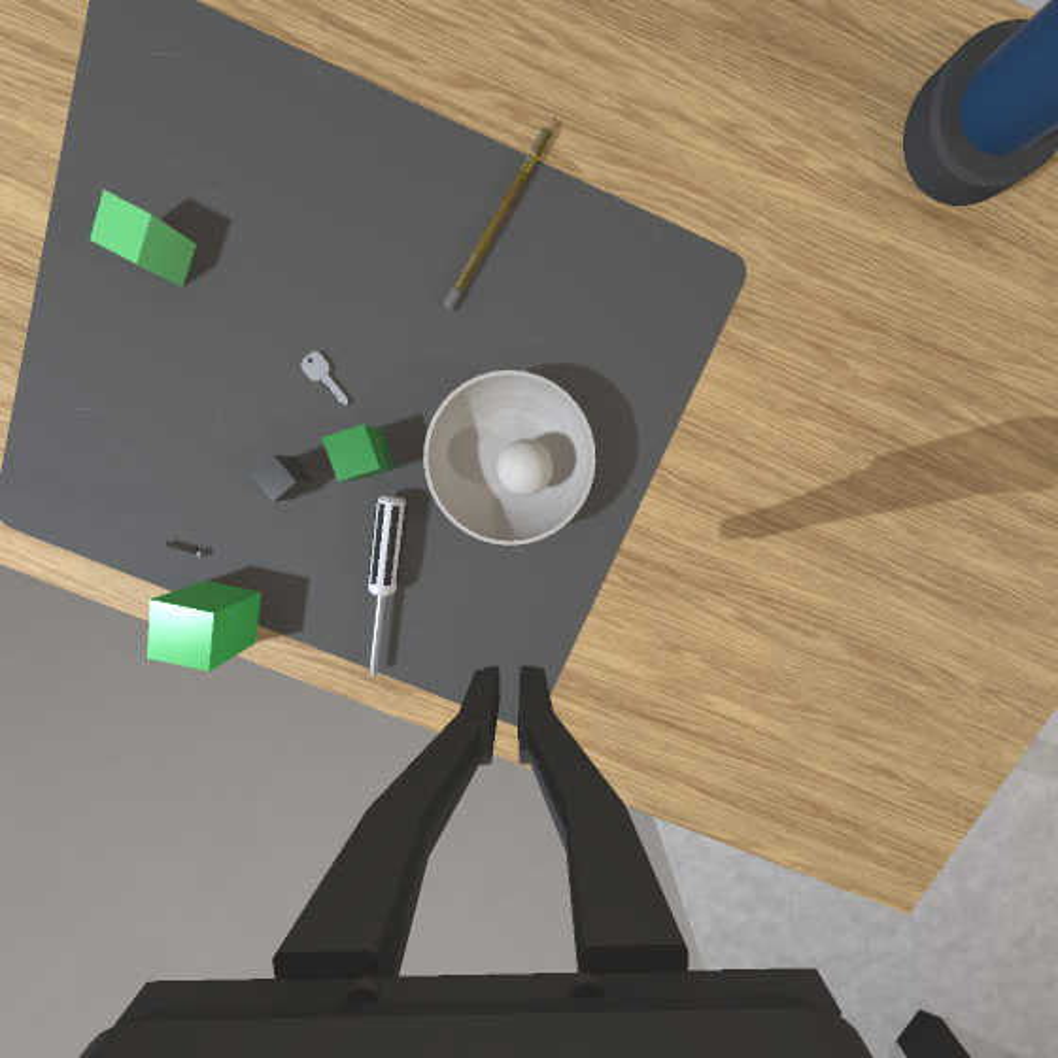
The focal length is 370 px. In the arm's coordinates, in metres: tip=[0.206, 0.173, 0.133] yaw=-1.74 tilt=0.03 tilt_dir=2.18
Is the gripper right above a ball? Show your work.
Ball: pixel (524, 467)
Spot straight below the gripper: (522, 582)
Gap right in the image ≈ 0.005 m
Gap up in the image ≈ 0.091 m
Image right, in the arm's axes = (cos(yaw), sin(yaw)) = (cos(-1.74), sin(-1.74)) = (-0.168, -0.986)
Image up, in the arm's axes = (-sin(yaw), cos(yaw)) = (0.986, -0.168)
Move = gap right × image right + gap up × image up = 0.005 × (-0.168, -0.986) + 0.091 × (0.986, -0.168) = (0.089, -0.020) m
Goal = tip + move = (0.206, 0.173) + (0.089, -0.020) = (0.295, 0.153) m
Length of the move = √(0.089² + (-0.020)²) = 0.091 m
Lined up (within 0.02 m)? 0.091 ≥ 0.02, so no
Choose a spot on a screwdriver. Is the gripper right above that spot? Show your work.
Screwdriver: pixel (386, 560)
Spot straight below the gripper: (522, 582)
Gap right in the image ≈ -0.102 m
Gap up in the image ≈ 0.025 m
Image right, in the arm's axes = (cos(yaw), sin(yaw)) = (cos(-1.74), sin(-1.74)) = (-0.168, -0.986)
Image up, in the arm's axes = (-sin(yaw), cos(yaw)) = (0.986, -0.168)
Move = gap right × image right + gap up × image up = -0.102 × (-0.168, -0.986) + 0.025 × (0.986, -0.168) = (0.042, 0.096) m
Goal = tip + move = (0.206, 0.173) + (0.042, 0.096) = (0.248, 0.269) m
Length of the move = √(0.042² + 0.096²) = 0.105 m
Lined up (within 0.02 m)? 0.105 ≥ 0.02, so no
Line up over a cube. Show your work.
Cube: pixel (282, 478)
Spot straight below the gripper: (522, 582)
Gap right in the image ≈ -0.171 m
Gap up in the image ≈ 0.087 m
Image right, in the arm's axes = (cos(yaw), sin(yaw)) = (cos(-1.74), sin(-1.74)) = (-0.168, -0.986)
Image up, in the arm's axes = (-sin(yaw), cos(yaw)) = (0.986, -0.168)
Move = gap right × image right + gap up × image up = -0.171 × (-0.168, -0.986) + 0.087 × (0.986, -0.168) = (0.115, 0.154) m
Goal = tip + move = (0.206, 0.173) + (0.115, 0.154) = (0.321, 0.327) m
Length of the move = √(0.115² + 0.154²) = 0.192 m
Lined up already (within 0.02 m)? 0.192 ≥ 0.02, so no
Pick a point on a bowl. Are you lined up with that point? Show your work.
Bowl: pixel (477, 448)
Spot straight below the gripper: (522, 582)
Gap right in the image ≈ -0.032 m
Gap up in the image ≈ 0.107 m
Image right, in the arm's axes = (cos(yaw), sin(yaw)) = (cos(-1.74), sin(-1.74)) = (-0.168, -0.986)
Image up, in the arm's axes = (-sin(yaw), cos(yaw)) = (0.986, -0.168)
Move = gap right × image right + gap up × image up = -0.032 × (-0.168, -0.986) + 0.107 × (0.986, -0.168) = (0.111, 0.014) m
Goal = tip + move = (0.206, 0.173) + (0.111, 0.014) = (0.317, 0.187) m
Length of the move = √(0.111² + 0.014²) = 0.112 m
Lined up (within 0.02 m)? 0.112 ≥ 0.02, so no
